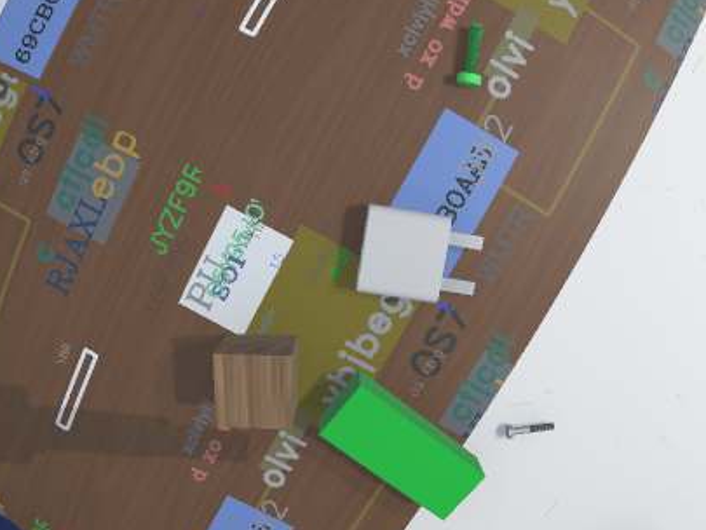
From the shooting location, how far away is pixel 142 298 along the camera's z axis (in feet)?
0.970

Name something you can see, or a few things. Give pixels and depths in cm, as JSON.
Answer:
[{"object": "block", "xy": [400, 447], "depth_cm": 28.4}, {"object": "bolt", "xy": [527, 429], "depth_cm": 30.4}, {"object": "plug", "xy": [410, 255], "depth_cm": 28.0}]

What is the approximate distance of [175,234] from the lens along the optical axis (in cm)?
29.1

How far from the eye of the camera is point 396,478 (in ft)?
0.941

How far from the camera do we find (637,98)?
0.932 feet

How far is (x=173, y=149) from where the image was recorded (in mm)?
285

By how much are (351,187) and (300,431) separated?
0.417ft

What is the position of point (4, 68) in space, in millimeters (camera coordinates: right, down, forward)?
(-182, -108, 276)

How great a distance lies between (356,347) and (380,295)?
1.14 inches

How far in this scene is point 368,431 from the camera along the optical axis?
283mm

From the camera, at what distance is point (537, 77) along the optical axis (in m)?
0.282

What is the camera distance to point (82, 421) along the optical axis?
1.001 feet

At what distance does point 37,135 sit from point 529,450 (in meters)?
0.310

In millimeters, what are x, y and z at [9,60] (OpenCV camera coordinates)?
(-179, -112, 275)
